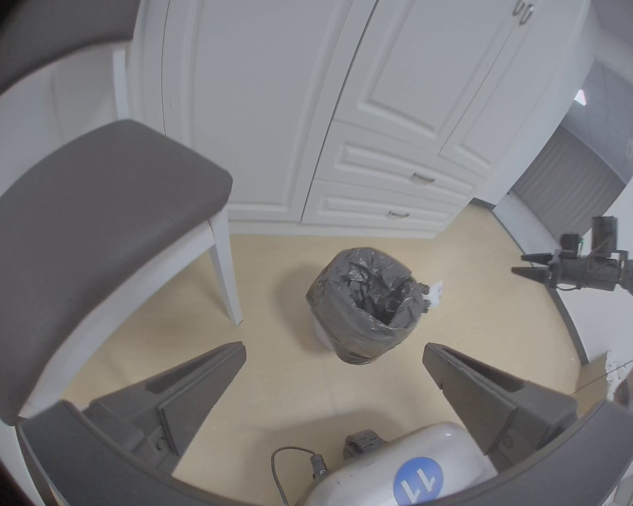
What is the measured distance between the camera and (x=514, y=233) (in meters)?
1.72

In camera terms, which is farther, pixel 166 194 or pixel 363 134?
pixel 363 134

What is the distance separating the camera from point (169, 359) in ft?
1.32

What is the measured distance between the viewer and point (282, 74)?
1.068 feet

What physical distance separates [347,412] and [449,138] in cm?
88.8

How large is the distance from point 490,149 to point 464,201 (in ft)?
0.97

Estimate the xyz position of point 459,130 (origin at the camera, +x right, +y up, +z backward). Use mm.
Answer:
(466, 408, -481)

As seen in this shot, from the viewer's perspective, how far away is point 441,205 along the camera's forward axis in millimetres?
778

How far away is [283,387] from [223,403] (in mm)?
156

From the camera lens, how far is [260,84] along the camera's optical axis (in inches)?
13.19

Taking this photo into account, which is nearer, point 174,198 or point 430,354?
point 430,354

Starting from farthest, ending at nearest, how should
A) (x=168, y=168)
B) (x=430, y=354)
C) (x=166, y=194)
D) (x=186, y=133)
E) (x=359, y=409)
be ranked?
(x=359, y=409) → (x=186, y=133) → (x=168, y=168) → (x=166, y=194) → (x=430, y=354)

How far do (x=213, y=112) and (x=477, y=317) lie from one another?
126.1cm

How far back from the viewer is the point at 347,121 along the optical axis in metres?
0.44

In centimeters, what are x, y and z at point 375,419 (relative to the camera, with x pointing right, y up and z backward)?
(15.1, -46.2, -42.7)

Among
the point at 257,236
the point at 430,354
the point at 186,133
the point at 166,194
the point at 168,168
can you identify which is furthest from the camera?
the point at 257,236

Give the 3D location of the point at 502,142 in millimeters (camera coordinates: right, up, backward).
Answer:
(739, 452, -515)

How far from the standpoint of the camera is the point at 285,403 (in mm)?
420

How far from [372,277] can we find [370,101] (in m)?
0.44

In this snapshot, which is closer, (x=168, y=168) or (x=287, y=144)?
(x=168, y=168)

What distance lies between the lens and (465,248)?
110.0cm

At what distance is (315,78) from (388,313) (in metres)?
0.56

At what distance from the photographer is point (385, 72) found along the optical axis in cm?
33.9
